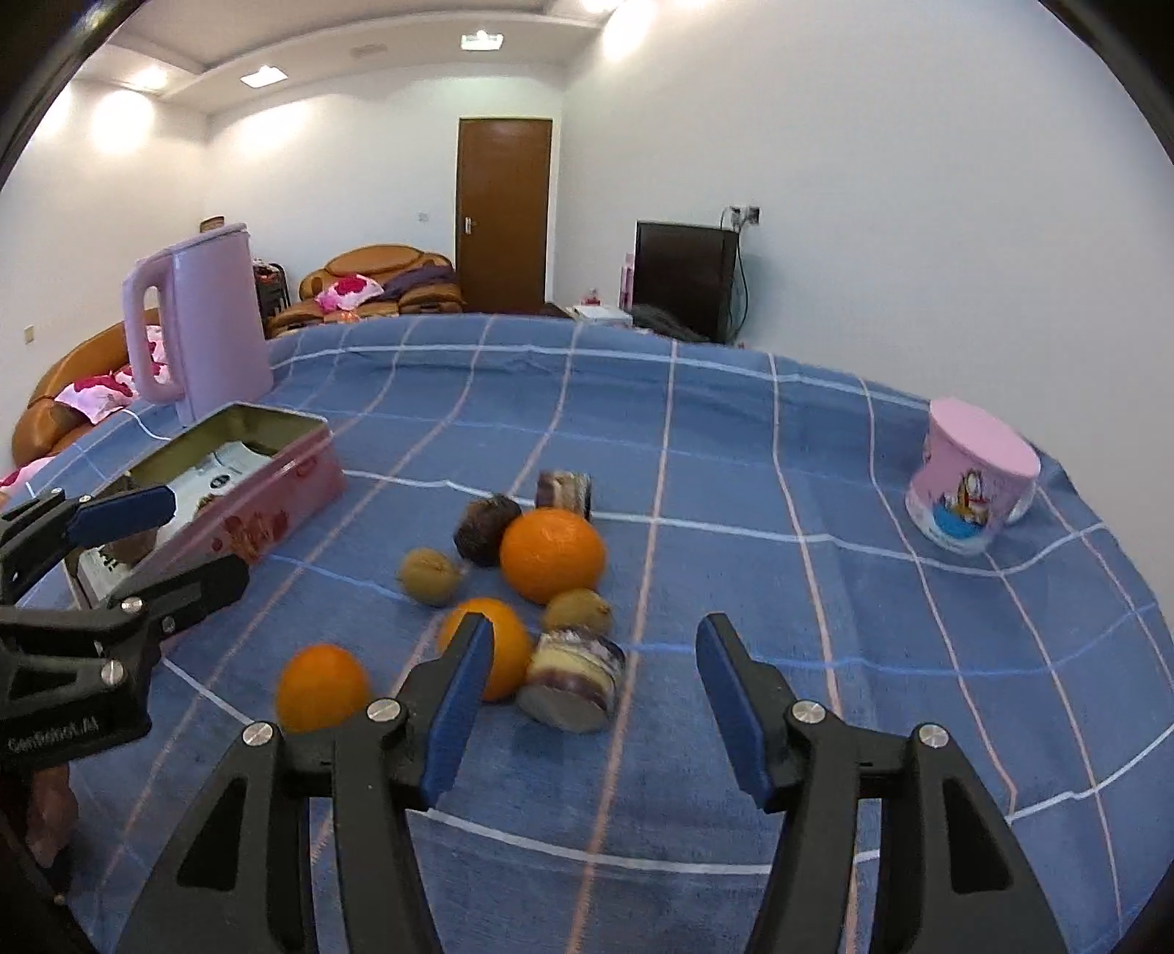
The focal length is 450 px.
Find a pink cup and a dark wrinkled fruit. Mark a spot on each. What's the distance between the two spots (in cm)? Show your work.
Pink cup: pixel (976, 472), depth ~ 21.5 cm
Dark wrinkled fruit: pixel (478, 534), depth ~ 20.8 cm
Difference in the image plane ~ 30.7 cm
Depth difference = 21.5 - 20.8 = 0.7 cm
Total distance = sqrt(difference in the image plane**2 + depth difference**2) = sqrt(30.7**2 + 0.7**2) = 30.7 cm
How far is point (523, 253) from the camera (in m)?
3.834
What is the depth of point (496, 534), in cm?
20.9
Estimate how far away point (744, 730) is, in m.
0.073
